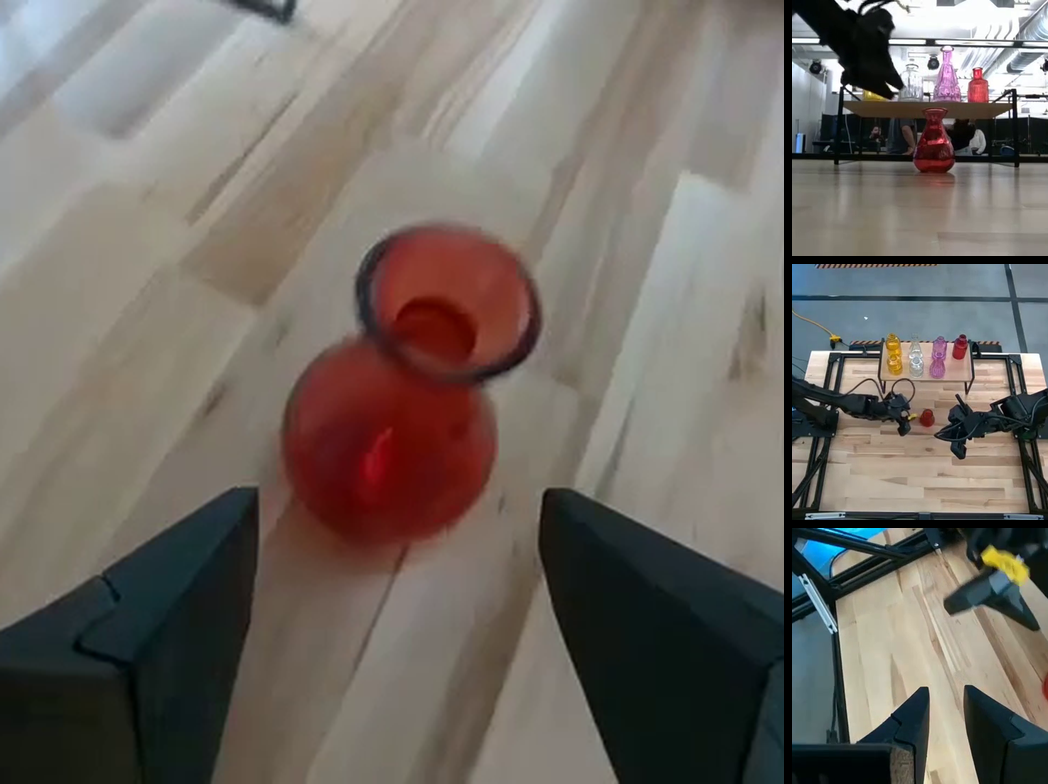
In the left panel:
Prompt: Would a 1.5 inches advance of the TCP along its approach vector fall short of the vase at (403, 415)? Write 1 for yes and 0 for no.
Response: 1

